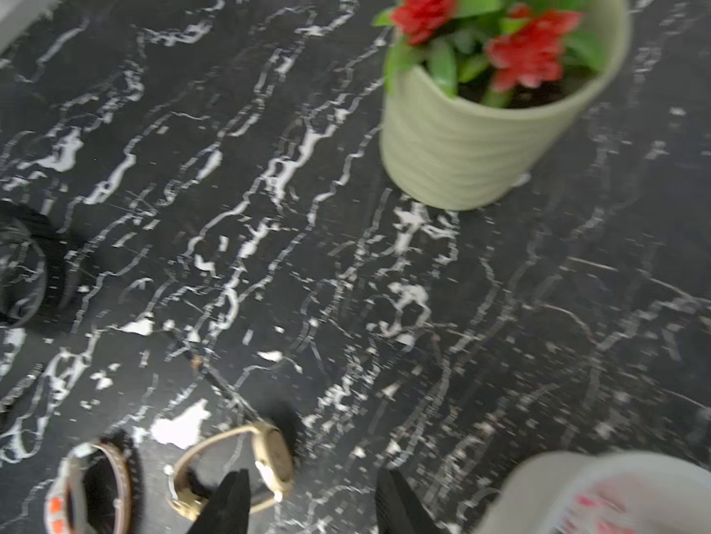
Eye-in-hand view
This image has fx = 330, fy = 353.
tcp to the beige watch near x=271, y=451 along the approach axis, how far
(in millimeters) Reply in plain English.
The axial distance from the jaws to the beige watch near x=271, y=451 is 73 millimeters.

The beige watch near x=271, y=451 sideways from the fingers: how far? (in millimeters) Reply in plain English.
With respect to the gripper tips, the lateral displacement of the beige watch near x=271, y=451 is 32 millimeters left.

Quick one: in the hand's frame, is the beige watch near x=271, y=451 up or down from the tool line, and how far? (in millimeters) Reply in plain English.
The up/down move of the end effector in its own frame that lines it up with the beige watch near x=271, y=451 is 73 millimeters down.

